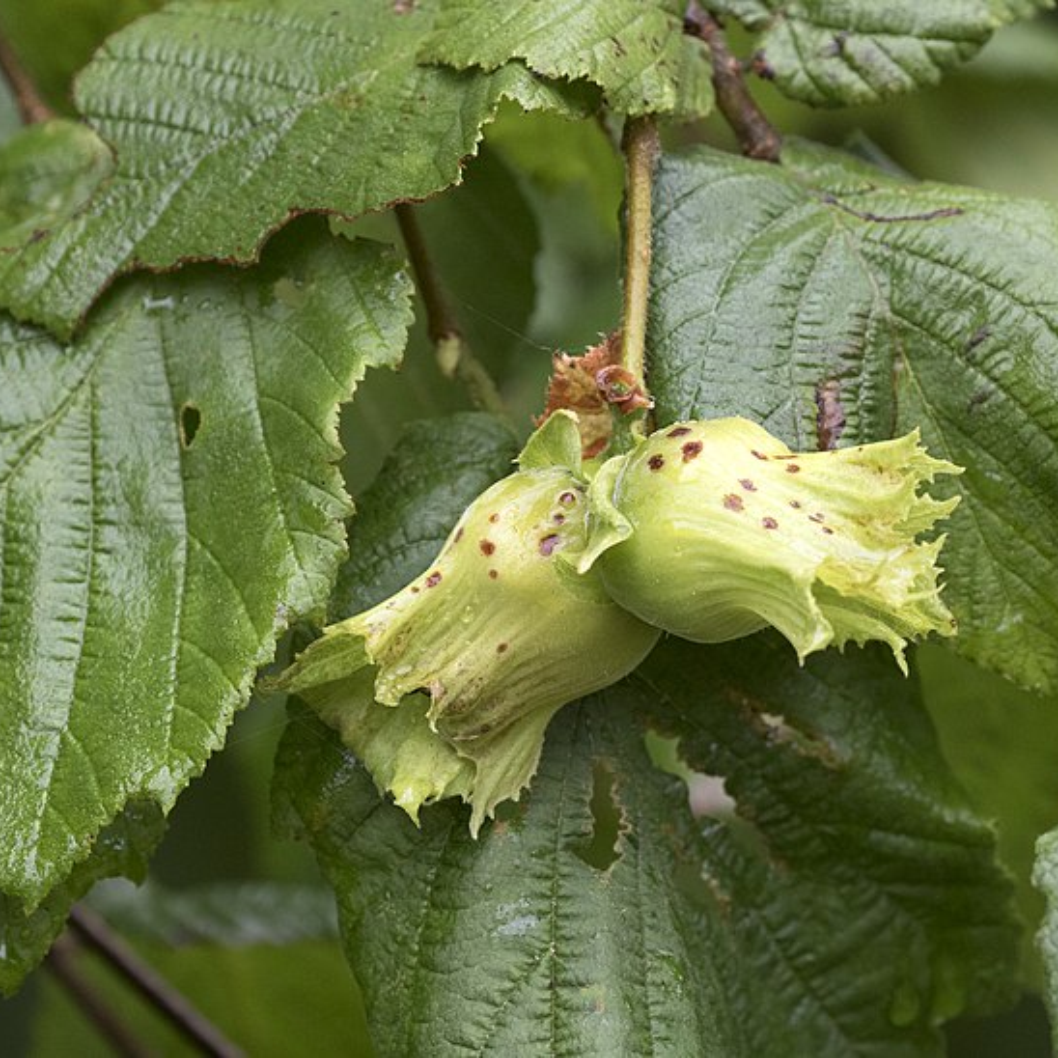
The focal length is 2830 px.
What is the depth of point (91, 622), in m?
0.241
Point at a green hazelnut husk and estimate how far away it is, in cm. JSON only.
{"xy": [477, 641], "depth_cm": 22.6}
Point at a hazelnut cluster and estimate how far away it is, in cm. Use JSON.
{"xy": [618, 593], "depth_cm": 22.4}
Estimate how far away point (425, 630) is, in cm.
22.8
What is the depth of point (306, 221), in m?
0.249
